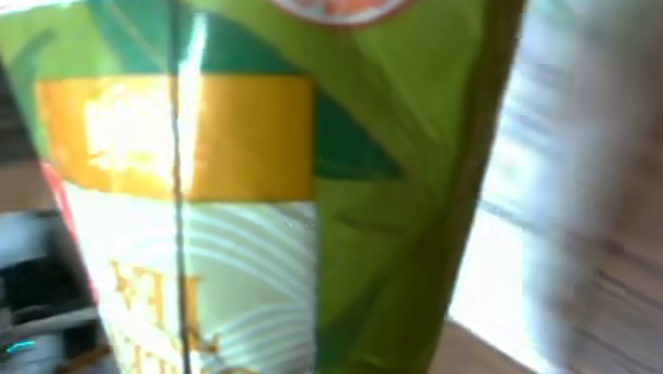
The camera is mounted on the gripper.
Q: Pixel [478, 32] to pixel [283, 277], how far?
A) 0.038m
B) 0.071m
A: A
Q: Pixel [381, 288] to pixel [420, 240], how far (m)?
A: 0.008m
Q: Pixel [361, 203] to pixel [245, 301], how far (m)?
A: 0.019m
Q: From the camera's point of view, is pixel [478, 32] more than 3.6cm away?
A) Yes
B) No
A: A
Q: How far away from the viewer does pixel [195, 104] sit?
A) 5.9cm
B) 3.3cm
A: A
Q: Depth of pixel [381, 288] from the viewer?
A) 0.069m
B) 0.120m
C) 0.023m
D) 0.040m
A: A
